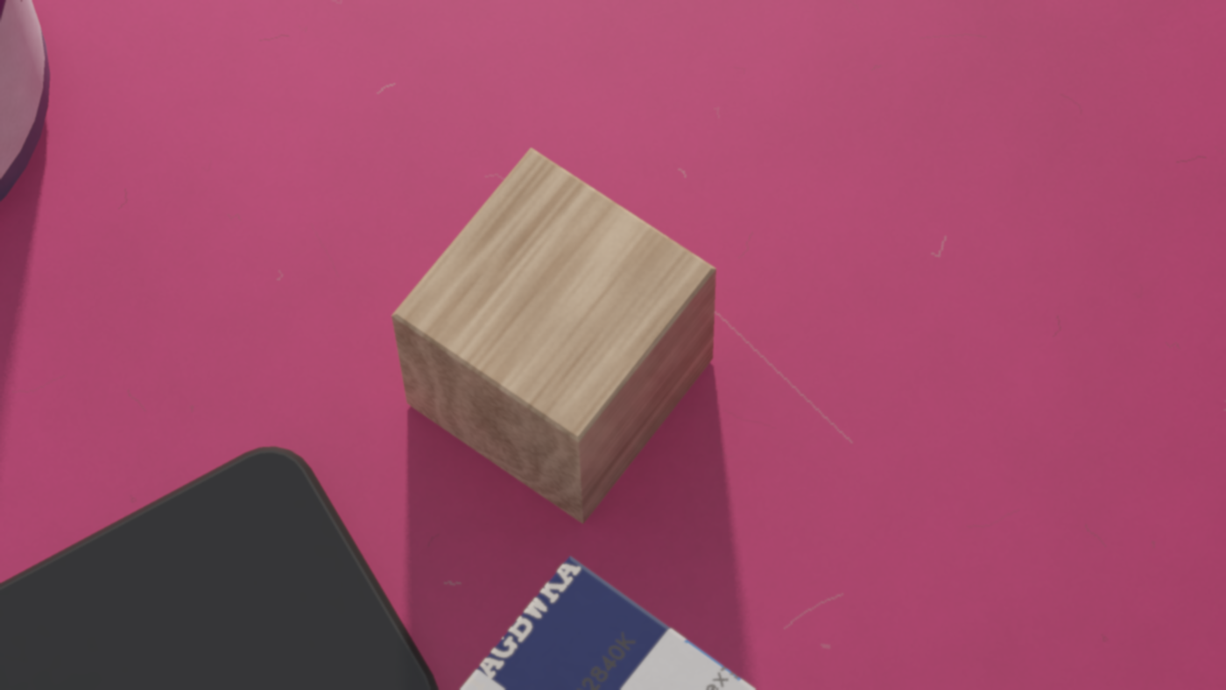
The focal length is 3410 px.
The cube located at (556,334): less than 260mm from camera? True or false?
false
Range to the point at (567,499), in mm? Digits only.
660
Looking at this photo, what's the depth of the point at (583,633), in mm? Digits only.
617
Please report the distance between the lens and the point at (504,422). Use mm. Digits only.
646
